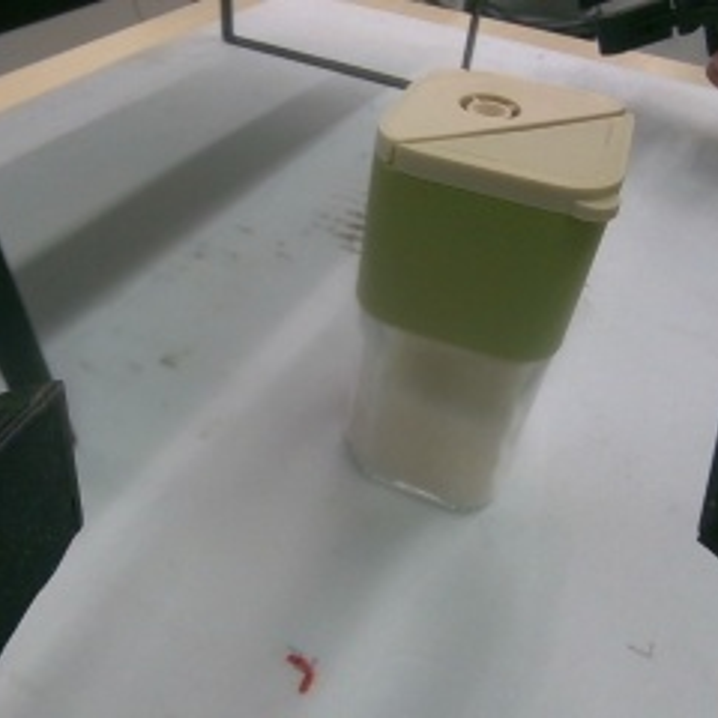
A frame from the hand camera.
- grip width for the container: 6 centimeters
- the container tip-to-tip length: 14 centimeters
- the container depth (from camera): 16 centimeters
